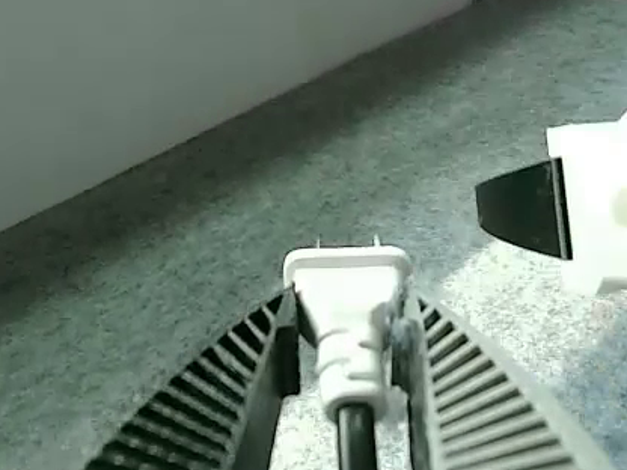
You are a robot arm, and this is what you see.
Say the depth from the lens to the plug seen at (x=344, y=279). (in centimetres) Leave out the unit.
12.8
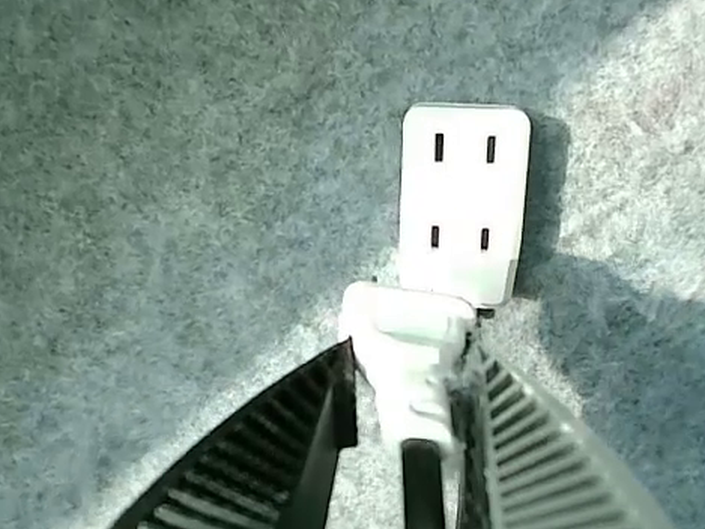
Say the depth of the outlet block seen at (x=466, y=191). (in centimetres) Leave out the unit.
16.0
